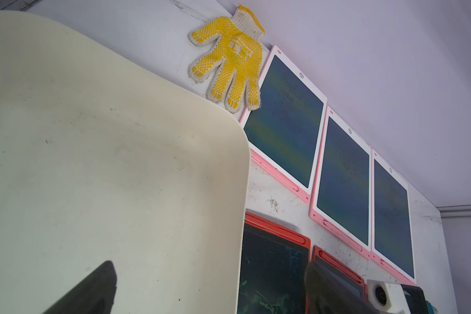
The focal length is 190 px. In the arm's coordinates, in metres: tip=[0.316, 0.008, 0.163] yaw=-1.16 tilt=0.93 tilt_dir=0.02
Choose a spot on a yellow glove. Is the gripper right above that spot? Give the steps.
Yellow glove: pixel (235, 55)
Spot straight below the gripper: (156, 255)
Offset right in the image ≈ 0.110 m
Offset up in the image ≈ 0.324 m
Image right, in the arm's axes = (cos(yaw), sin(yaw)) = (cos(-1.16), sin(-1.16)) = (0.399, -0.917)
Image up, in the arm's axes = (-sin(yaw), cos(yaw)) = (0.917, 0.399)
Move = offset right × image right + offset up × image up = 0.110 × (0.399, -0.917) + 0.324 × (0.917, 0.399) = (0.341, 0.028) m
New position = tip + move = (0.316, 0.008) + (0.341, 0.028) = (0.657, 0.036) m
Length of the move = √(0.341² + 0.028²) = 0.342 m
Lined up (within 0.02 m)? 0.342 ≥ 0.02, so no
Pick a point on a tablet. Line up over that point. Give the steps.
Tablet: pixel (339, 210)
Spot straight below the gripper: (156, 255)
Offset right in the image ≈ 0.361 m
Offset up in the image ≈ 0.068 m
Image right, in the arm's axes = (cos(yaw), sin(yaw)) = (cos(-1.16), sin(-1.16)) = (0.399, -0.917)
Image up, in the arm's axes = (-sin(yaw), cos(yaw)) = (0.917, 0.399)
Move = offset right × image right + offset up × image up = 0.361 × (0.399, -0.917) + 0.068 × (0.917, 0.399) = (0.206, -0.304) m
New position = tip + move = (0.316, 0.008) + (0.206, -0.304) = (0.522, -0.296) m
Length of the move = √(0.206² + (-0.304)²) = 0.367 m
Lined up to begin with (within 0.02 m)? 0.367 ≥ 0.02, so no
